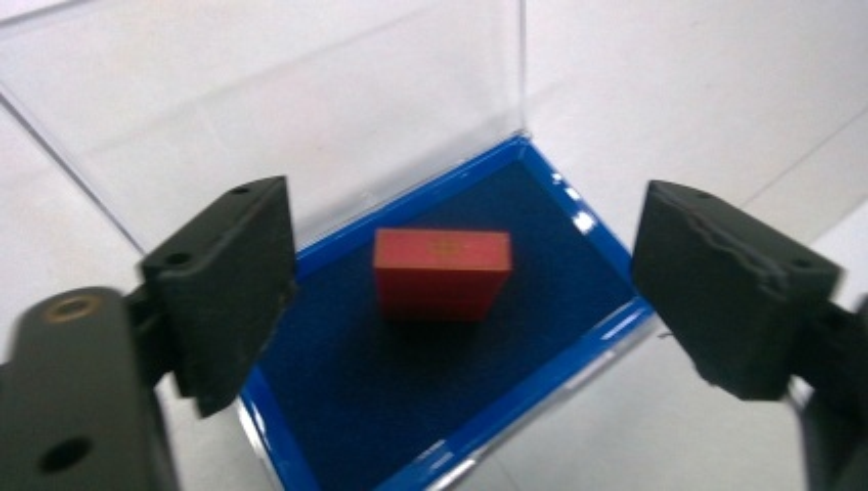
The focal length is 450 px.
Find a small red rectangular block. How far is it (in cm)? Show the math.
Position in the image: (445, 273)
Opposite edges: (375, 274), (508, 274)
Span in the image = 508 − 375 = 133 px
Real span ≈ 3.2 cm
Distance = focal length × real span / span in the image = 450 × 3.2 / 133 = 10.8 cm
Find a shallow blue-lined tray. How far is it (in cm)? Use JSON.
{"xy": [574, 338], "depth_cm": 14.2}
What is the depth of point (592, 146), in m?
0.196
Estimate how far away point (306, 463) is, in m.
0.123
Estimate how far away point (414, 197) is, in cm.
15.7
